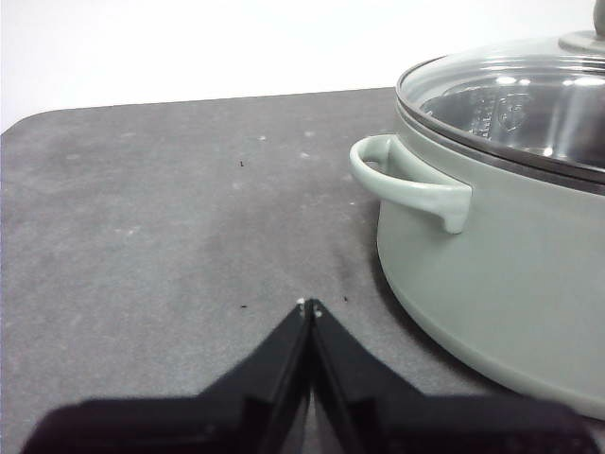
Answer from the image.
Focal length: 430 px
The Euclidean distance from the gripper fingertips to the pot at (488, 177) is 100 mm.
Measured sideways from the fingers, the position of the lid is 165 mm to the right.
The along-axis distance from the fingertips to the lid works out to 230 mm.
